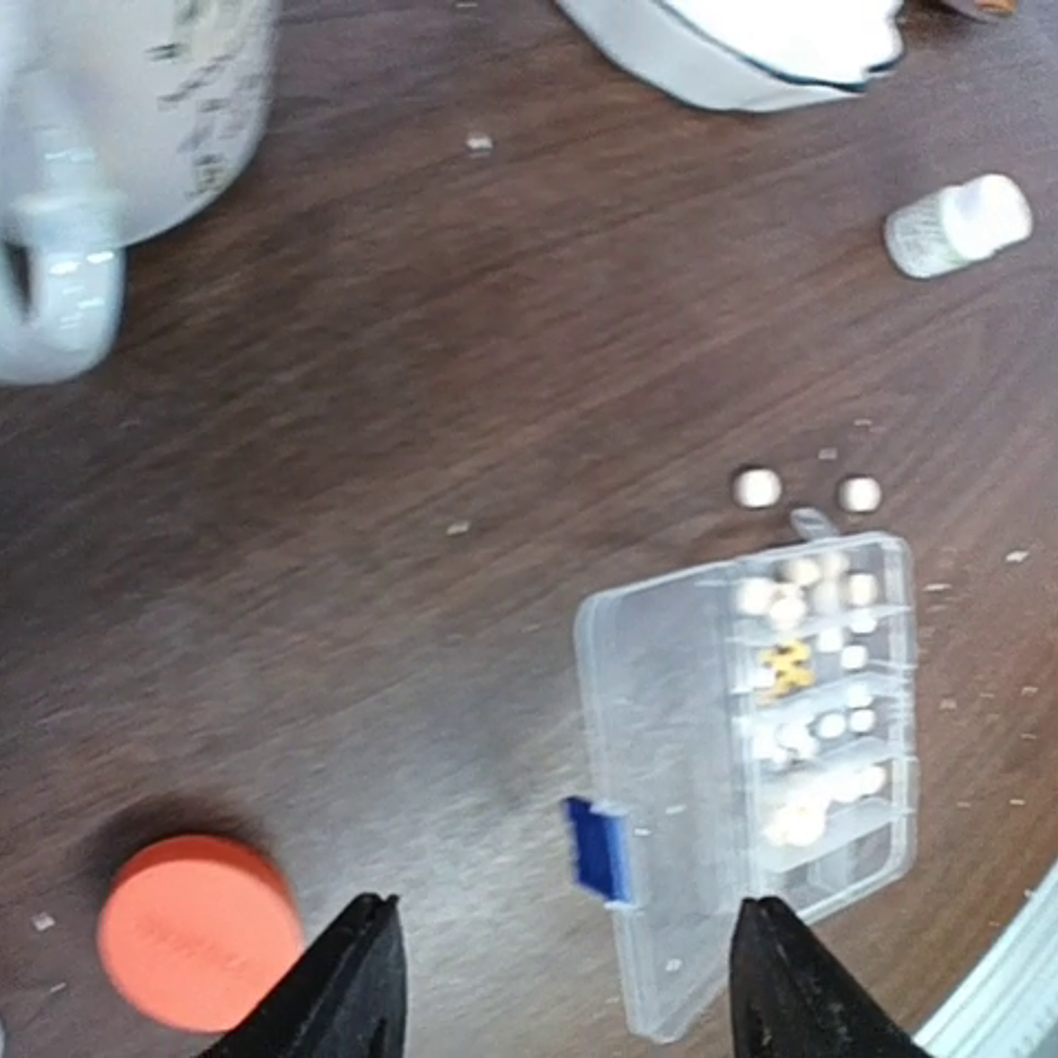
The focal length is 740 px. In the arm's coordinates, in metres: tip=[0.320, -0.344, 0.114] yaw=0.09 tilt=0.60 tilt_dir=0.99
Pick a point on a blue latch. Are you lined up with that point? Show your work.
Blue latch: at (598, 838)
Where the gripper would land if lowered straight down: (416, 762)
Gap right in the image ≈ 0.037 m
Gap up in the image ≈ -0.014 m
Image right, in the arm's axes = (cos(yaw), sin(yaw)) = (cos(0.09), sin(0.09)) = (0.996, 0.090)
Image up, in the arm's axes = (-sin(yaw), cos(yaw)) = (-0.090, 0.996)
Move = gap right × image right + gap up × image up = 0.037 × (0.996, 0.090) + (-0.014) × (-0.090, 0.996) = (0.038, -0.011) m
Goal = tip + move = (0.320, -0.344) + (0.038, -0.011) = (0.358, -0.355) m
Distance to move = √(0.038² + (-0.011)²) = 0.040 m
Lined up (within 0.02 m)? 0.040 ≥ 0.02, so no
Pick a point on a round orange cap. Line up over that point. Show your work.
Round orange cap: at (201, 931)
Where the gripper would land if lowered straight down: (416, 762)
Gap right in the image ≈ -0.060 m
Gap up in the image ≈ -0.039 m
Image right, in the arm's axes = (cos(yaw), sin(yaw)) = (cos(0.09), sin(0.09)) = (0.996, 0.090)
Image up, in the arm's axes = (-sin(yaw), cos(yaw)) = (-0.090, 0.996)
Move = gap right × image right + gap up × image up = -0.060 × (0.996, 0.090) + (-0.039) × (-0.090, 0.996) = (-0.056, -0.044) m
Goal = tip + move = (0.320, -0.344) + (-0.056, -0.044) = (0.264, -0.388) m
Distance to move = √((-0.056)² + (-0.044)²) = 0.071 m
Lined up already (within 0.02 m)? 0.071 ≥ 0.02, so no
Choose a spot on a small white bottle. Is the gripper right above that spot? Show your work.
Small white bottle: at (955, 225)
Where the gripper would land if lowered straight down: (416, 762)
Gap right in the image ≈ 0.178 m
Gap up in the image ≈ 0.176 m
Image right, in the arm's axes = (cos(yaw), sin(yaw)) = (cos(0.09), sin(0.09)) = (0.996, 0.090)
Image up, in the arm's axes = (-sin(yaw), cos(yaw)) = (-0.090, 0.996)
Move = gap right × image right + gap up × image up = 0.178 × (0.996, 0.090) + 0.176 × (-0.090, 0.996) = (0.161, 0.191) m
Goal = tip + move = (0.320, -0.344) + (0.161, 0.191) = (0.481, -0.153) m
Distance to move = √(0.161² + 0.191²) = 0.250 m
Lined up (within 0.02 m)? 0.250 ≥ 0.02, so no
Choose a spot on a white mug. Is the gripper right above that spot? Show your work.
White mug: at (54, 126)
Where the gripper would land if lowered straight down: (416, 762)
Gap right in the image ≈ -0.084 m
Gap up in the image ≈ 0.126 m
Image right, in the arm's axes = (cos(yaw), sin(yaw)) = (cos(0.09), sin(0.09)) = (0.996, 0.090)
Image up, in the arm's axes = (-sin(yaw), cos(yaw)) = (-0.090, 0.996)
Move = gap right × image right + gap up × image up = -0.084 × (0.996, 0.090) + 0.126 × (-0.090, 0.996) = (-0.095, 0.118) m
Goal = tip + move = (0.320, -0.344) + (-0.095, 0.118) = (0.225, -0.226) m
Distance to move = √((-0.095)² + 0.118²) = 0.151 m
Lined up (within 0.02 m)? 0.151 ≥ 0.02, so no
